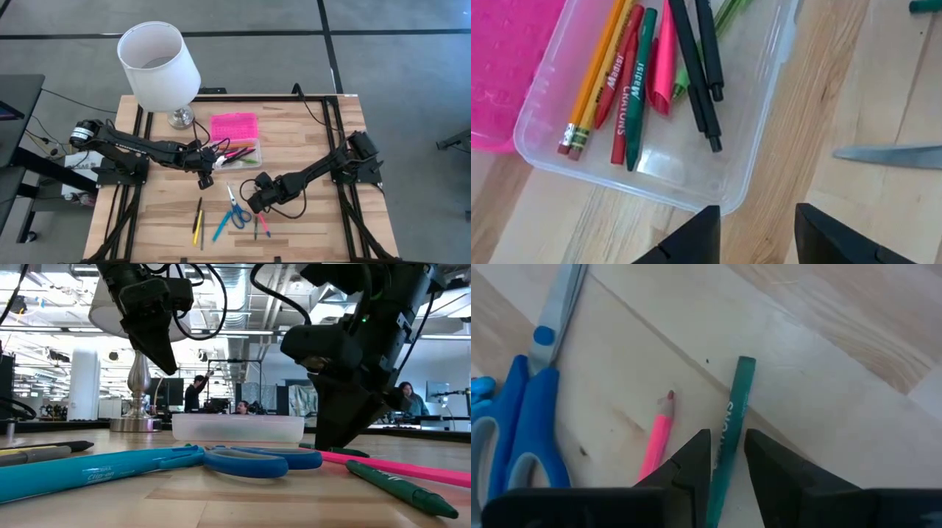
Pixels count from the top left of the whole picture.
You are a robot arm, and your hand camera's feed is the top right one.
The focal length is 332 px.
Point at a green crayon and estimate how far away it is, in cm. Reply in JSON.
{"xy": [639, 83], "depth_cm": 20.5}
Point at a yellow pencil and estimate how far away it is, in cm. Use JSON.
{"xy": [597, 62], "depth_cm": 21.6}
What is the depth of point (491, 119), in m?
0.22
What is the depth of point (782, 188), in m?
0.21
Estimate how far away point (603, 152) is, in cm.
21.3
